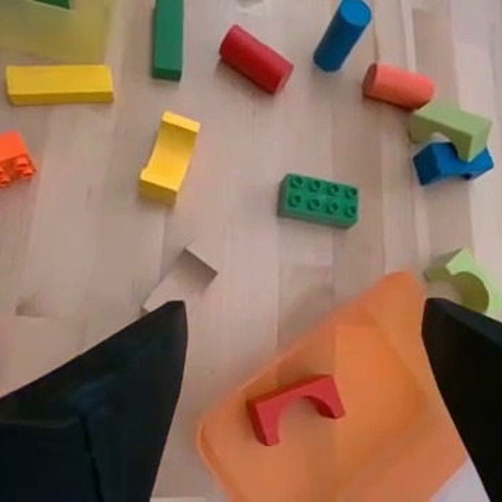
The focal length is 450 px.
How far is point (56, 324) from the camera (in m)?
0.314
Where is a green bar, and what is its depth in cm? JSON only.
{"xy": [172, 55], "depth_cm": 37.7}
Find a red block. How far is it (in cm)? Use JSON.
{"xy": [247, 55], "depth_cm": 38.3}
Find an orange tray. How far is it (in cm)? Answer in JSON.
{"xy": [382, 453], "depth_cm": 35.0}
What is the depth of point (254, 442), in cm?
32.7
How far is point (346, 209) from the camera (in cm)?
37.3
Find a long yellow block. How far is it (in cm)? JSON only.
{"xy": [39, 84], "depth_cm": 34.1}
